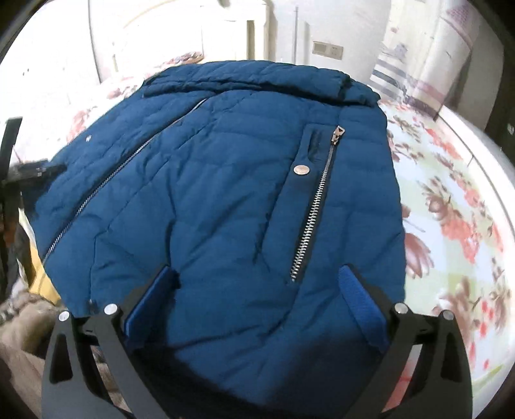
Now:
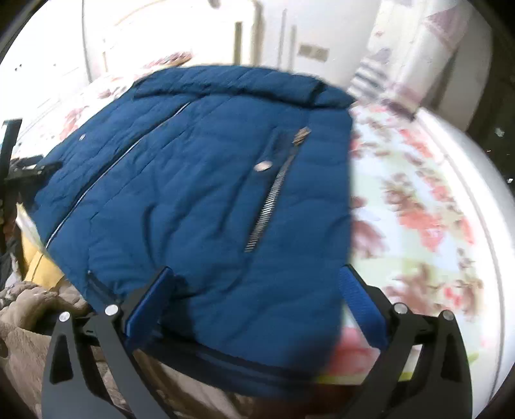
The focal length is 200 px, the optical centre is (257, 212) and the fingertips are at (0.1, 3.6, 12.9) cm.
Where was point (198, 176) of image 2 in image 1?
[224, 183]
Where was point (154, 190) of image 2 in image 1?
[170, 201]
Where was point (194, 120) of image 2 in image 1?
[213, 117]
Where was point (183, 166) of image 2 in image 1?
[205, 171]
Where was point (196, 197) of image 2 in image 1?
[225, 209]
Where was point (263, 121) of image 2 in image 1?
[292, 117]
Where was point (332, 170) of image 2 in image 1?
[378, 175]
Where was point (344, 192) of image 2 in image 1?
[396, 203]
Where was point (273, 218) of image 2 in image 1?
[320, 236]
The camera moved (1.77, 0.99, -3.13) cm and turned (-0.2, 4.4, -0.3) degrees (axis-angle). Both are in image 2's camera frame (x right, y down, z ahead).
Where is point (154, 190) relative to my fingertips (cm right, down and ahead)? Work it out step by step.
Same point in image 1: (170, 201)
Lens distortion: too large to triangulate
Depth ≈ 15.7 cm
Right of the camera ≈ -9.0 cm
Down from the camera ≈ -1.9 cm
Offset = (right, down, depth) − fingertips = (-9.0, -1.9, 15.7) − (0.1, 3.6, 12.9) = (-9.1, -5.5, 2.8) cm
Between the fingers? no
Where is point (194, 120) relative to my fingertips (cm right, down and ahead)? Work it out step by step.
Same point in image 1: (213, 117)
Lens distortion: too large to triangulate
Depth ≈ 23.6 cm
Right of the camera ≈ -8.3 cm
Down from the camera ≈ -12.2 cm
Offset = (right, down, depth) − fingertips = (-8.3, -12.2, 23.6) − (0.1, 3.6, 12.9) = (-8.4, -15.8, 10.7) cm
Between the fingers? no
